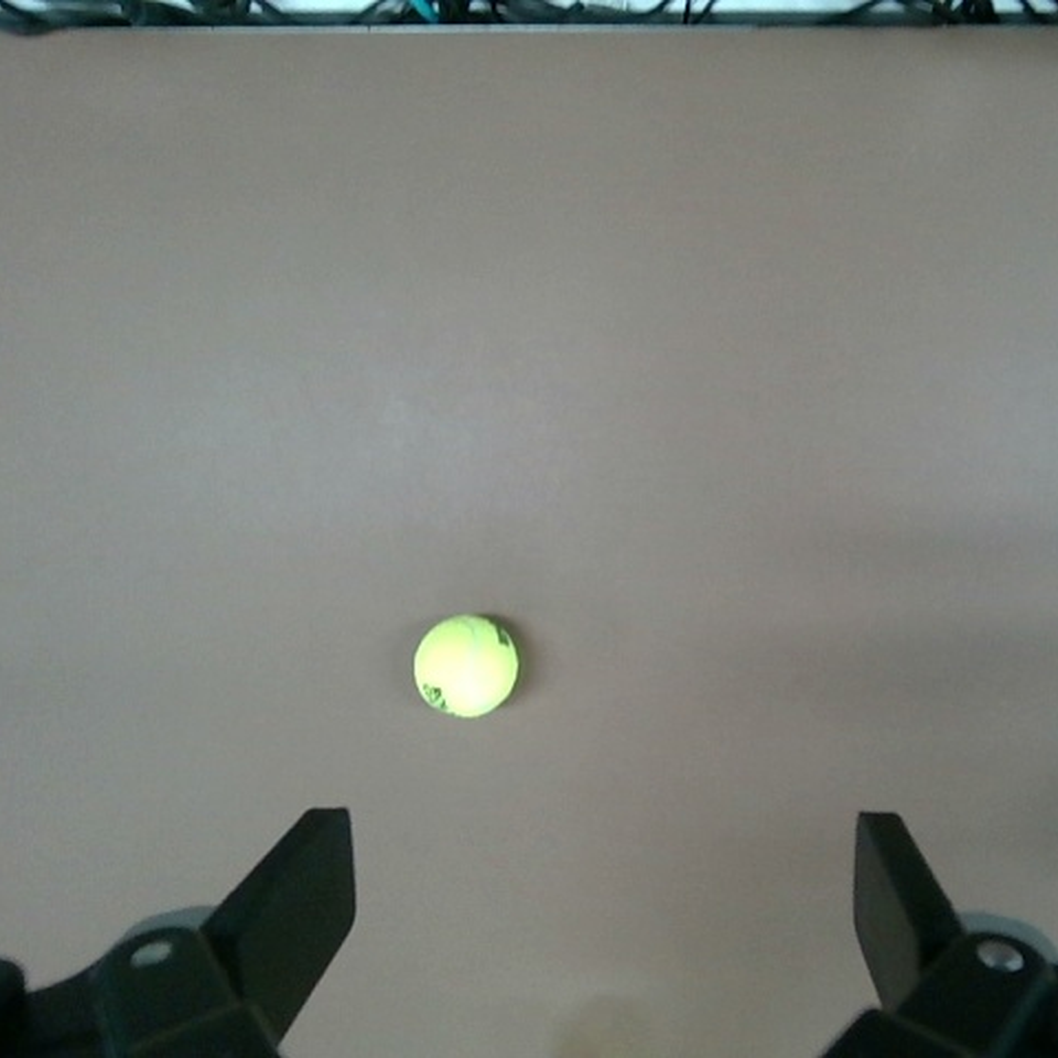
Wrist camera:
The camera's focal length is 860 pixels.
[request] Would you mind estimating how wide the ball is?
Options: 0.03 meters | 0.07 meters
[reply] 0.07 meters
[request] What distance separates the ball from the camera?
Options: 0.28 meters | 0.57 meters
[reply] 0.57 meters
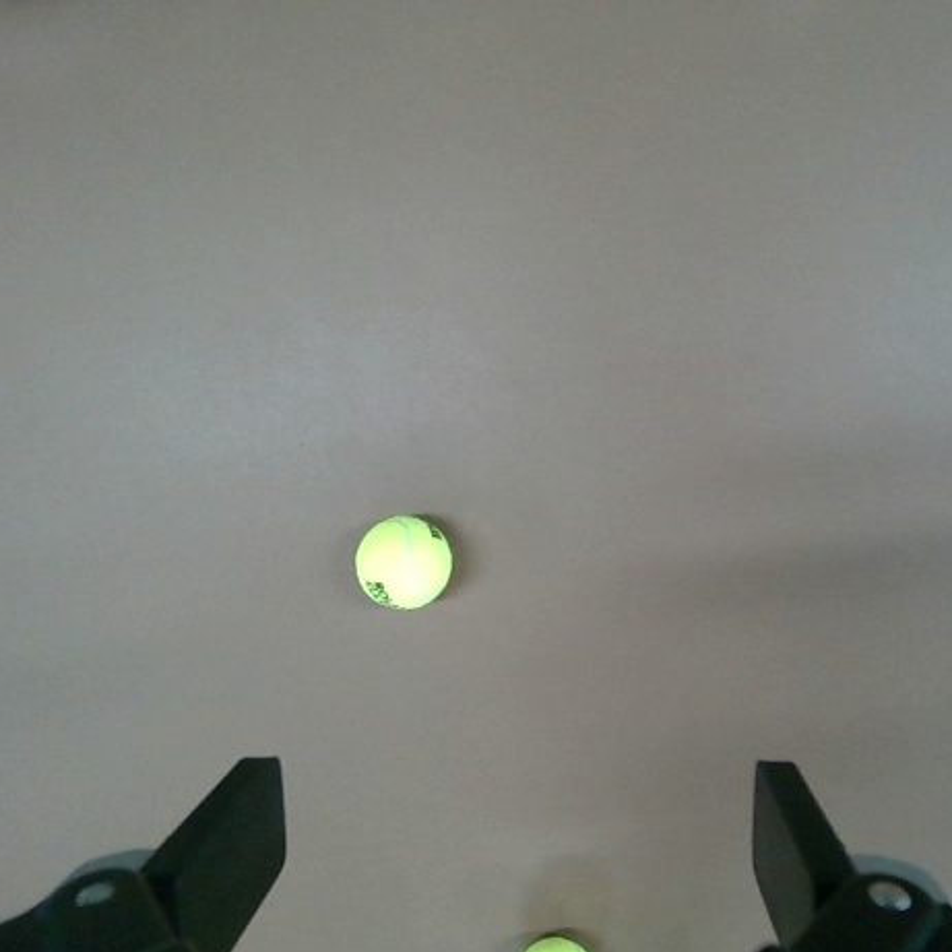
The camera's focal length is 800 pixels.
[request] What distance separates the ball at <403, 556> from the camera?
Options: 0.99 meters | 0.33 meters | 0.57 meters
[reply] 0.57 meters
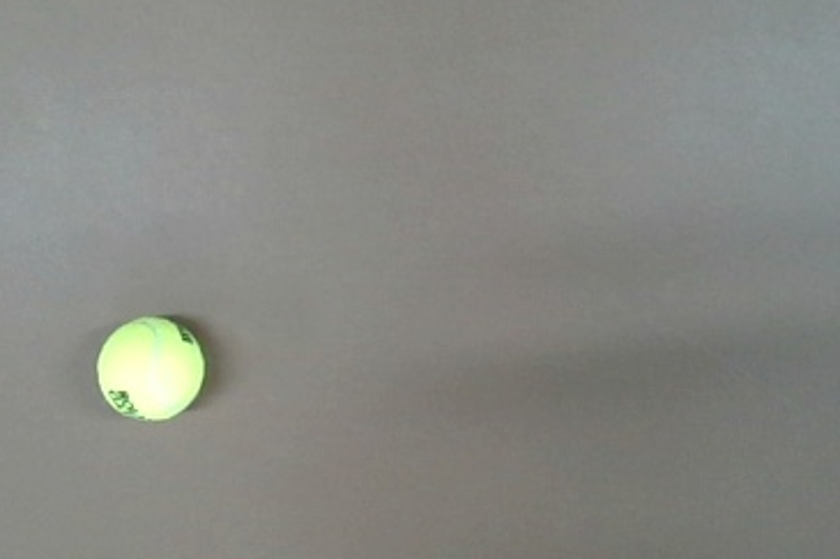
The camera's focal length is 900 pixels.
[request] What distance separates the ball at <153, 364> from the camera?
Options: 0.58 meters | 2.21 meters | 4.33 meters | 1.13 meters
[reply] 0.58 meters
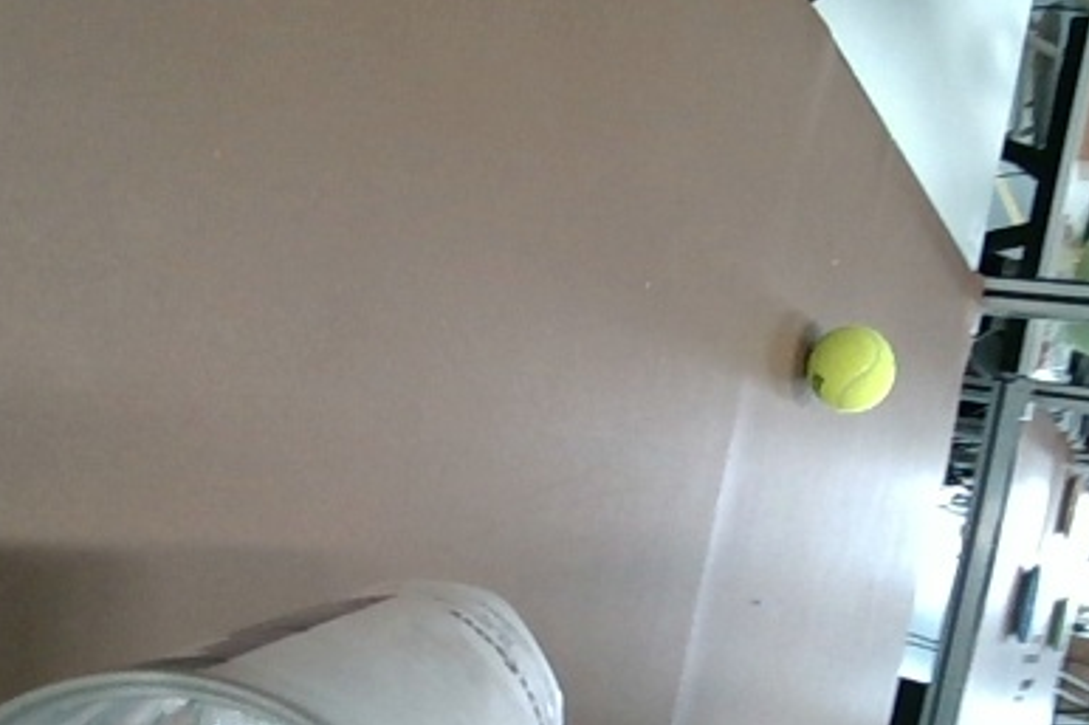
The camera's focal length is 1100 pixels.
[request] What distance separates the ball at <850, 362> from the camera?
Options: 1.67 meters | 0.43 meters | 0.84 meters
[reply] 0.84 meters
